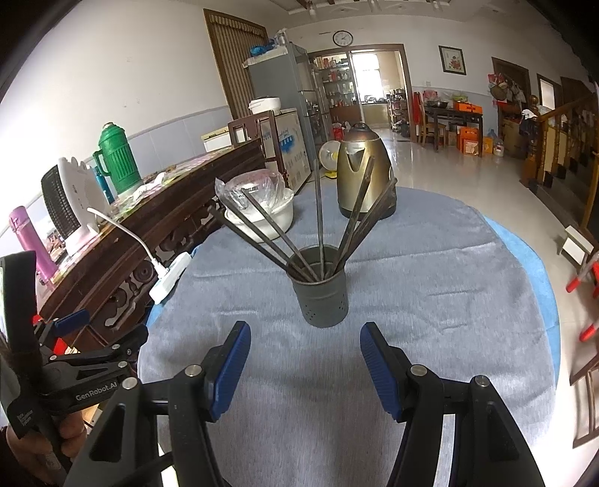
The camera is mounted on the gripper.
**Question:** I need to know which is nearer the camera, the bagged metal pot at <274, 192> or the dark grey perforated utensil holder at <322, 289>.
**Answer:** the dark grey perforated utensil holder

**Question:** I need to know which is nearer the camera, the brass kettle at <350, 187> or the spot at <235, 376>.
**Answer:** the spot at <235, 376>

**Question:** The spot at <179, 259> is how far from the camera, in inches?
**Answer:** approximately 20.6 inches

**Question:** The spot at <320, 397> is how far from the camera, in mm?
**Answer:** approximately 253 millimetres

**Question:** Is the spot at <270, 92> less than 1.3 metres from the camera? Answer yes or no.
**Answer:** no

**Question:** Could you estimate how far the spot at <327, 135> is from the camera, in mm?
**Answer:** approximately 3199 millimetres

